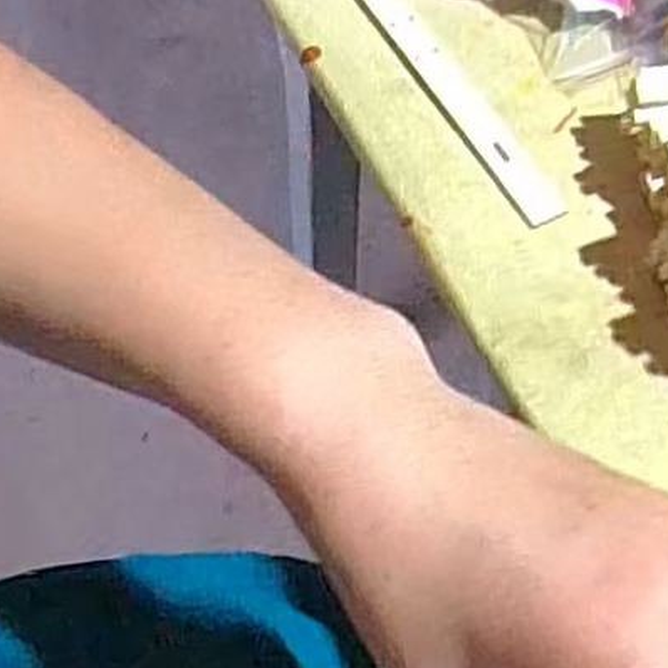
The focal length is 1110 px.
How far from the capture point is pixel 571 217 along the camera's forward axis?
15.80 inches

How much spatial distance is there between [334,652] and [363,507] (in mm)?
264

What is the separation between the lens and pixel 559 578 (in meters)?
0.221

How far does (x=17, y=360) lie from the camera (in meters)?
1.219

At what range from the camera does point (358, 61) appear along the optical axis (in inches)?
17.19

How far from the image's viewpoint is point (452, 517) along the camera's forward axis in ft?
0.777

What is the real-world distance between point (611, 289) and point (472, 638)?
0.609ft

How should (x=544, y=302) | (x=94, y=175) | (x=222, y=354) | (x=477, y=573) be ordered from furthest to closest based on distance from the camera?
1. (x=544, y=302)
2. (x=94, y=175)
3. (x=222, y=354)
4. (x=477, y=573)

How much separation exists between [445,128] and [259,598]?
0.736 ft

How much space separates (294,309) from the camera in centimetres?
27.8

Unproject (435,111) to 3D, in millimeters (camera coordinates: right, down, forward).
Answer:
(39, -86, 426)

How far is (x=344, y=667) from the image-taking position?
1.585 feet

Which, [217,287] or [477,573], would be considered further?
[217,287]

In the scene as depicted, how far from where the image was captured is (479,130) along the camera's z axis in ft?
1.381

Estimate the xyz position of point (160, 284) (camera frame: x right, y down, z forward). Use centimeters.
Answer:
(-4.4, -1.3, 28.1)

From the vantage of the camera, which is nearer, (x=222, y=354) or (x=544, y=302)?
(x=222, y=354)

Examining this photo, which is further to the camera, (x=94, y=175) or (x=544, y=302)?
(x=544, y=302)

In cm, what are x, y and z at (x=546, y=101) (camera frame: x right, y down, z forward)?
(8.3, -9.1, 43.1)

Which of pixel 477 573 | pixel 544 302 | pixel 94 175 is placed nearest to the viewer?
pixel 477 573

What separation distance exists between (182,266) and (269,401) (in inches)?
1.84

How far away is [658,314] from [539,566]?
17.8cm

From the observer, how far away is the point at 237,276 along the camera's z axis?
28.4 centimetres

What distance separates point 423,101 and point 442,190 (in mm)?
41
